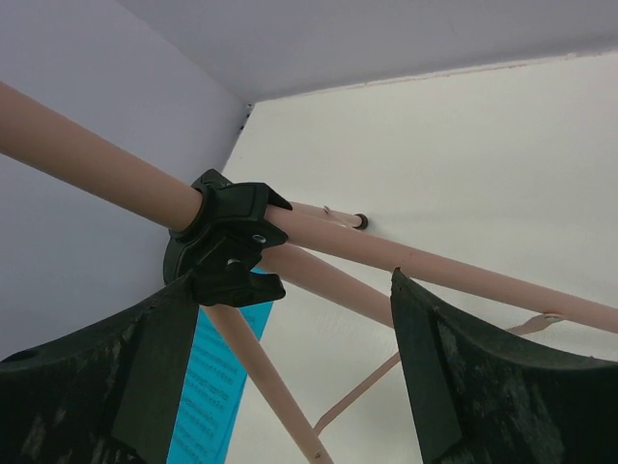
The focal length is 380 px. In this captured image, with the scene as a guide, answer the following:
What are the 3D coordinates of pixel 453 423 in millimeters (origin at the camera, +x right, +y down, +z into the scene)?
(32, 43, 86)

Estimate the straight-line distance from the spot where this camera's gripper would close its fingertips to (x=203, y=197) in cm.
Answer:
5.0

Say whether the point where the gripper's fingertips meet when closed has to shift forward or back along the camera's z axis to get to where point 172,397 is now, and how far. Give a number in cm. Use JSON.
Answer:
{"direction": "back", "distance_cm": 3.2}

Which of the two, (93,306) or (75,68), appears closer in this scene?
(75,68)

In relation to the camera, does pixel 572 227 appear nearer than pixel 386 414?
Yes

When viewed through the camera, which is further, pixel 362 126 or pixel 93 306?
pixel 93 306

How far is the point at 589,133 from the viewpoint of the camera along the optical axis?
344 millimetres

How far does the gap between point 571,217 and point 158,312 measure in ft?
1.149

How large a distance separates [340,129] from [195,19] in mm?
307

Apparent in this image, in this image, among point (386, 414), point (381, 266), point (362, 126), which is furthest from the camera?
point (362, 126)

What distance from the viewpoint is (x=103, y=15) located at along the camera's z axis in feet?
2.106

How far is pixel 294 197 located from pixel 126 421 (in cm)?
50.8

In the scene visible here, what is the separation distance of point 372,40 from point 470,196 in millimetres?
256

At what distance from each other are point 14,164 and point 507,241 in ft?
2.326

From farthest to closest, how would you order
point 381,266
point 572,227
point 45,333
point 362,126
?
point 45,333 → point 362,126 → point 572,227 → point 381,266

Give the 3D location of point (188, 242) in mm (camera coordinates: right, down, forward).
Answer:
(-48, 3, 147)

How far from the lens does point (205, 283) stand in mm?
143

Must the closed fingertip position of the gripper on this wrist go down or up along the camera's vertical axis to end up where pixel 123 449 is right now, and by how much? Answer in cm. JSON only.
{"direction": "down", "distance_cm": 3.0}

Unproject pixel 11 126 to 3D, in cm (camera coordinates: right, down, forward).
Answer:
(-8.7, -3.1, 10.8)

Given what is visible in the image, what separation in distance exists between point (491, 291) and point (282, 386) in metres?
0.121

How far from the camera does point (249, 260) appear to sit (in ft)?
0.505

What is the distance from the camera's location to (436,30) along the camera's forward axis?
1.447 feet

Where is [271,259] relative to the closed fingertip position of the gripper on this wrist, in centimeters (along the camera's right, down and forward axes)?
(-1.2, -0.8, 2.6)

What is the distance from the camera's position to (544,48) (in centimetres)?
40.1

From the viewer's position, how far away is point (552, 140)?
1.193ft

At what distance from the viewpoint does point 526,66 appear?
41.4 cm

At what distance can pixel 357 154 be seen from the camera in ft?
1.753
